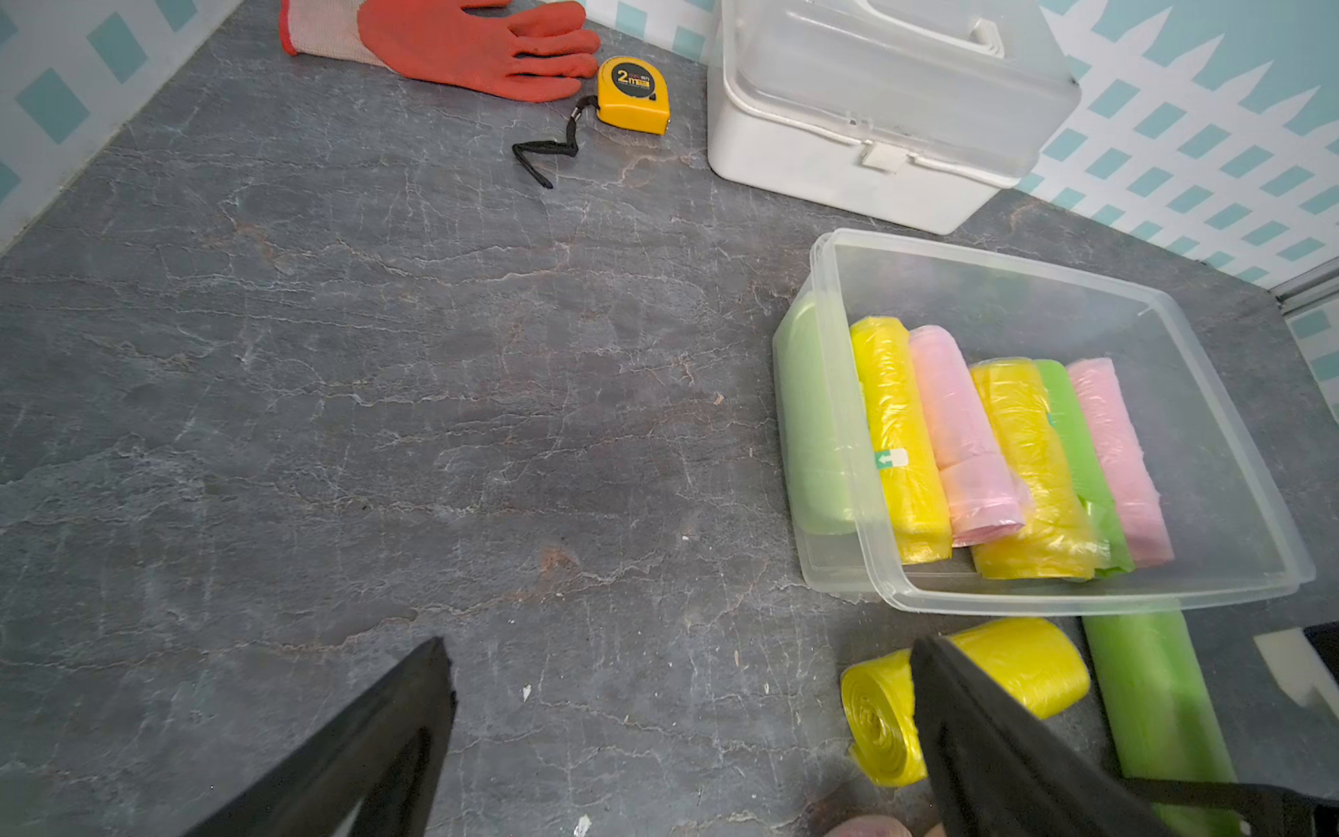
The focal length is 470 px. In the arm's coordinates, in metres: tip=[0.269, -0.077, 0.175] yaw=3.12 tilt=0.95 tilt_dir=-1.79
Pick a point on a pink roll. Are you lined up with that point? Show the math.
Pink roll: pixel (1090, 373)
Spot straight below the gripper: (591, 660)
Gap right in the picture ≈ 0.361 m
Gap up in the picture ≈ 0.182 m
Picture right, in the arm's axes = (cos(yaw), sin(yaw)) = (cos(3.12), sin(3.12)) = (-1.000, 0.022)
Picture up, in the arm's axes = (-sin(yaw), cos(yaw)) = (-0.022, -1.000)
Move = gap right × picture right + gap up × picture up = 0.361 × (-1.000, 0.022) + 0.182 × (-0.022, -1.000) = (-0.365, -0.174) m
Target = tip + move = (0.269, -0.077) + (-0.365, -0.174) = (-0.096, -0.251) m
Distance to move = √((-0.365)² + (-0.174)²) = 0.404 m
Lined up (within 0.02 m)? 0.404 ≥ 0.02, so no
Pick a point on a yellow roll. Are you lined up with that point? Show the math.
Yellow roll: pixel (904, 455)
Spot straight below the gripper: (591, 660)
Gap right in the picture ≈ 0.172 m
Gap up in the picture ≈ 0.102 m
Picture right, in the arm's axes = (cos(yaw), sin(yaw)) = (cos(3.12), sin(3.12)) = (-1.000, 0.022)
Picture up, in the arm's axes = (-sin(yaw), cos(yaw)) = (-0.022, -1.000)
Move = gap right × picture right + gap up × picture up = 0.172 × (-1.000, 0.022) + 0.102 × (-0.022, -1.000) = (-0.174, -0.098) m
Target = tip + move = (0.269, -0.077) + (-0.174, -0.098) = (0.095, -0.175) m
Distance to move = √((-0.174)² + (-0.098)²) = 0.200 m
Lined up (within 0.02 m)? 0.200 ≥ 0.02, so no
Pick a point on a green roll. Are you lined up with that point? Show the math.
Green roll: pixel (1067, 413)
Spot straight below the gripper: (591, 660)
Gap right in the picture ≈ 0.316 m
Gap up in the picture ≈ 0.143 m
Picture right, in the arm's axes = (cos(yaw), sin(yaw)) = (cos(3.12), sin(3.12)) = (-1.000, 0.022)
Picture up, in the arm's axes = (-sin(yaw), cos(yaw)) = (-0.022, -1.000)
Move = gap right × picture right + gap up × picture up = 0.316 × (-1.000, 0.022) + 0.143 × (-0.022, -1.000) = (-0.319, -0.136) m
Target = tip + move = (0.269, -0.077) + (-0.319, -0.136) = (-0.050, -0.213) m
Distance to move = √((-0.319)² + (-0.136)²) = 0.347 m
Lined up (within 0.02 m)? 0.347 ≥ 0.02, so no
